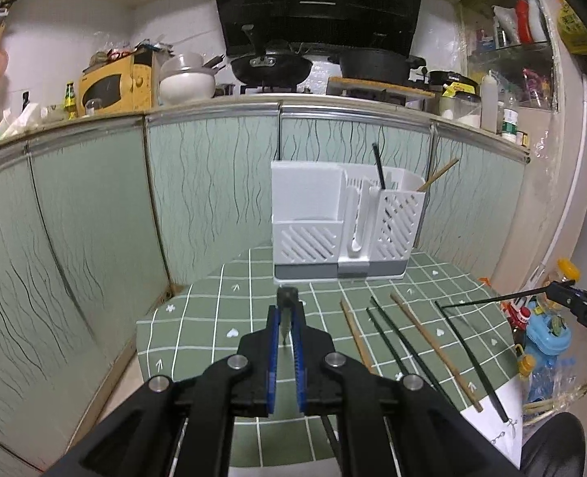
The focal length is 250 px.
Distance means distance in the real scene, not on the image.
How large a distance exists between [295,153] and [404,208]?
41.5cm

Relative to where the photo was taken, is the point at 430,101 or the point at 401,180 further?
the point at 430,101

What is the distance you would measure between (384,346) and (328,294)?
0.125 meters

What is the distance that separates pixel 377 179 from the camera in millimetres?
418

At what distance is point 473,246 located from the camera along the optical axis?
2.431 feet

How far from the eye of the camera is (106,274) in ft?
1.854

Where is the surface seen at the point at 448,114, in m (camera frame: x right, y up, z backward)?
(0.551, 0.448, -0.685)

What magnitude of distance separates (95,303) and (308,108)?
2.623 ft

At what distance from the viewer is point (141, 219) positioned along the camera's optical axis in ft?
2.403

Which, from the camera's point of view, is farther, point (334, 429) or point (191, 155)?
point (191, 155)

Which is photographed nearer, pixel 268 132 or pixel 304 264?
pixel 304 264

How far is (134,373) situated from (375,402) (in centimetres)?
89.2

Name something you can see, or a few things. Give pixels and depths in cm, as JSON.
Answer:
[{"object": "green checked tablecloth", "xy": [210, 321], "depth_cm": 31.4}, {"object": "white slatted utensil holder", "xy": [344, 228], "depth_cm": 37.5}, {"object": "loose sticks", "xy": [406, 343], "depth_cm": 28.9}]

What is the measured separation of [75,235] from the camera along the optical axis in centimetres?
44.2

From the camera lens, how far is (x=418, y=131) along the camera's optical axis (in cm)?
61.7

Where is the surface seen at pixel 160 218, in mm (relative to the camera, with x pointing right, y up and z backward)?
(-479, 77, -816)

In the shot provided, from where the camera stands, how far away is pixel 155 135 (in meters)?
0.679

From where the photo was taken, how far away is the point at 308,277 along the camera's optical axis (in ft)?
1.332
